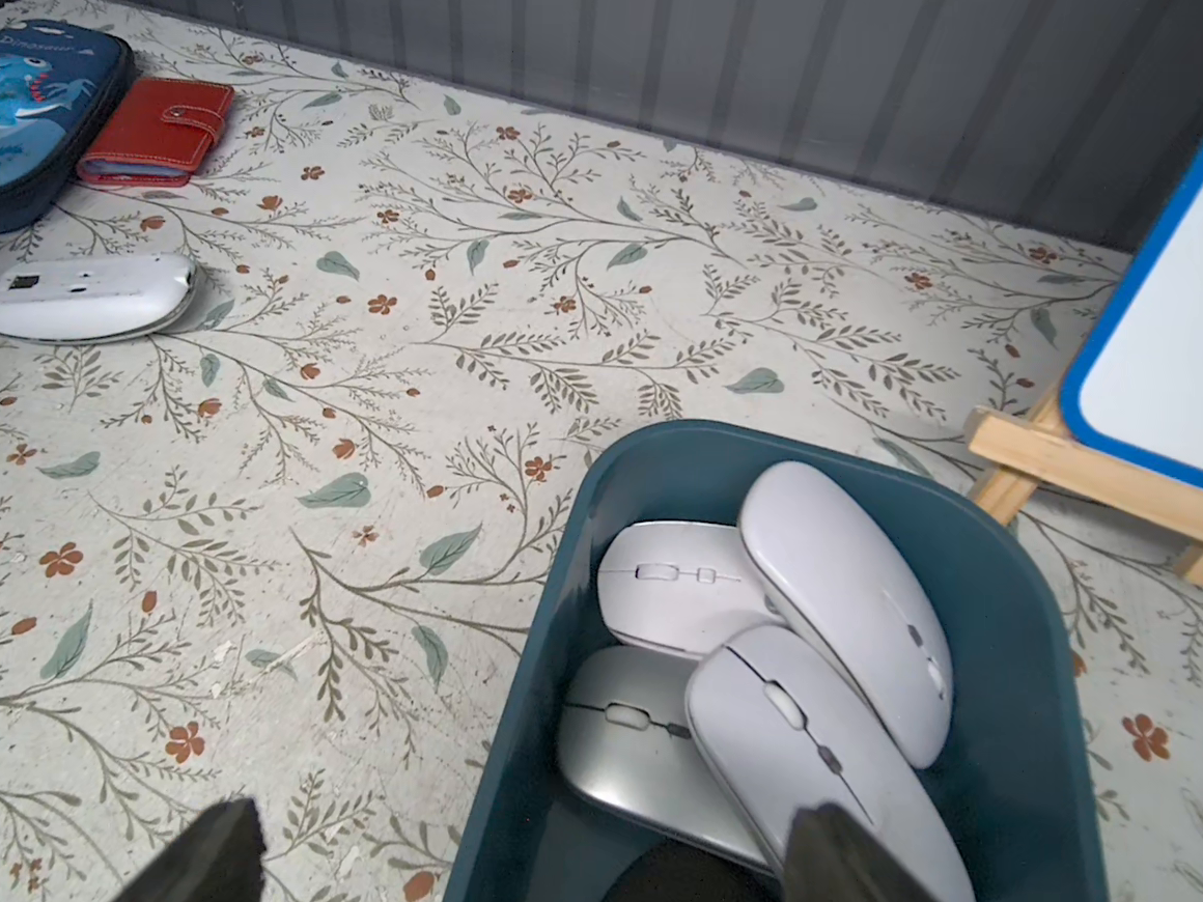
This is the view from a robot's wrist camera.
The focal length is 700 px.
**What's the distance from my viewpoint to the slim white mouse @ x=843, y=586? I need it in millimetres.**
245 millimetres.

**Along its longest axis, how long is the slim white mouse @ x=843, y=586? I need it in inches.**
4.1 inches.

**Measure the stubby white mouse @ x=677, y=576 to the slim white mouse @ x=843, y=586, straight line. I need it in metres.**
0.062 metres.

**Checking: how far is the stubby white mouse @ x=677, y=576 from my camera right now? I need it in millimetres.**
279 millimetres.

